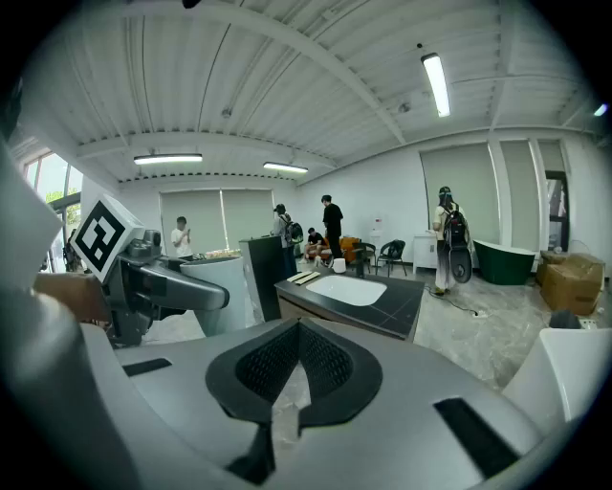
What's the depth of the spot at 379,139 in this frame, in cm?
245.5 cm

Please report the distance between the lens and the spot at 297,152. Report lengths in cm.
279.8 cm

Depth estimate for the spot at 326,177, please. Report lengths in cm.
408.3 cm

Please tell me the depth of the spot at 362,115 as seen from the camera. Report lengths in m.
1.748 m

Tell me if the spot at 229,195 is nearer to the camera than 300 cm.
no

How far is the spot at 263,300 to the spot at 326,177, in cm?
387.8 cm

